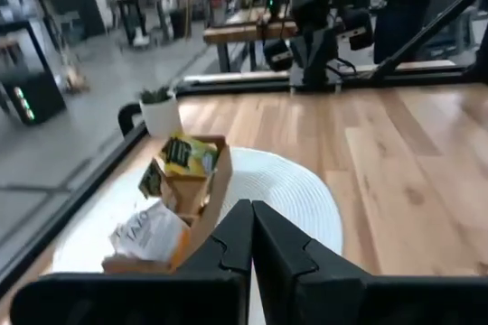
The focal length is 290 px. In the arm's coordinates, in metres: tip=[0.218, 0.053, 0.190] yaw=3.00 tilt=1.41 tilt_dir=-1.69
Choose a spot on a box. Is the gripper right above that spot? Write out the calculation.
Box: at (208, 184)
Going straight down, the gripper lands: below the picture
Gap right in the picture ≈ -0.057 m
Gap up in the picture ≈ 0.230 m
Picture right, in the arm's axes = (cos(yaw), sin(yaw)) = (cos(3.00), sin(3.00)) = (-0.990, 0.141)
Picture up, in the arm's axes = (-sin(yaw), cos(yaw)) = (-0.141, -0.990)
Move = gap right * picture right + gap up * picture up = -0.057 * (-0.990, 0.141) + 0.230 * (-0.141, -0.990) = (0.024, -0.236) m
Goal = tip + move = (0.218, 0.053) + (0.024, -0.236) = (0.242, -0.183) m
Distance to move = sqrt(0.024^2 + (-0.236)^2) = 0.237 m
Lined up (within 0.02 m)? 0.237 >= 0.02, so no
